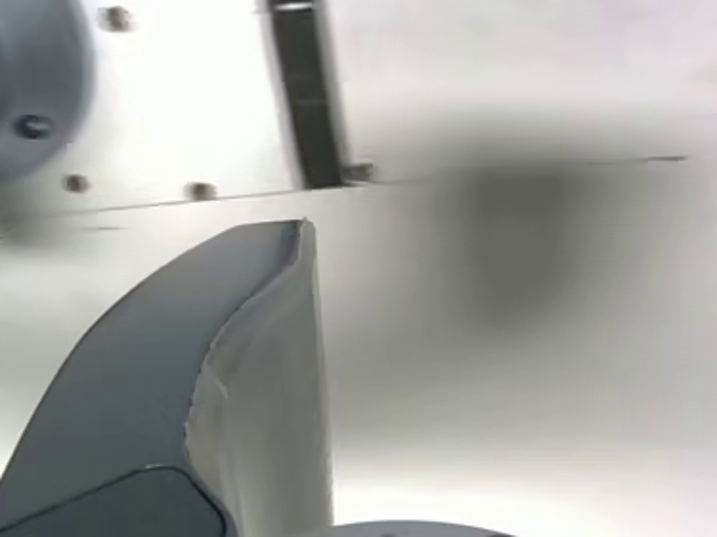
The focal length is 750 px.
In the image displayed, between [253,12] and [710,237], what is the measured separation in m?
0.190

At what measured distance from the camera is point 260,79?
26.7cm

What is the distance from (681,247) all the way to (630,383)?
69mm

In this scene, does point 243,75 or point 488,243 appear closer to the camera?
point 243,75

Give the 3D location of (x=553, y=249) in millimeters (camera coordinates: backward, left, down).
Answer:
(-300, -76, -7)

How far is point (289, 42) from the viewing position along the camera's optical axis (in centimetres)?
26.0

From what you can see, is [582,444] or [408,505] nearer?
[582,444]

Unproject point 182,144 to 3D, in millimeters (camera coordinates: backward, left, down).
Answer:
(-282, 67, -47)

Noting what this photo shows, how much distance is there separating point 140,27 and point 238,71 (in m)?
0.037

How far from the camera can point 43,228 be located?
30.5 cm

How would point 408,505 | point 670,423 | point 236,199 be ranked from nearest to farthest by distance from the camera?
point 236,199 → point 670,423 → point 408,505

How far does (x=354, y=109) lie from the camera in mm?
272

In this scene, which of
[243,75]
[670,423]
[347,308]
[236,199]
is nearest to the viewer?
[243,75]

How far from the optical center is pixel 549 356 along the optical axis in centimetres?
32.8

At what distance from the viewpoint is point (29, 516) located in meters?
0.069

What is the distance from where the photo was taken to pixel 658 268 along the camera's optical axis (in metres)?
0.302

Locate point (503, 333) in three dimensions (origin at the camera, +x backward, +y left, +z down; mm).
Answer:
(-323, -61, 28)

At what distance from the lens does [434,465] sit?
0.368m

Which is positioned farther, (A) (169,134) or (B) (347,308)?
(B) (347,308)

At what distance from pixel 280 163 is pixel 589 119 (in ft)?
0.369

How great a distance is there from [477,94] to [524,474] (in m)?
0.196

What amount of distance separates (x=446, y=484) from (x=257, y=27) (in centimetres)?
23.8

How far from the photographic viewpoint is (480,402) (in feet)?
1.131
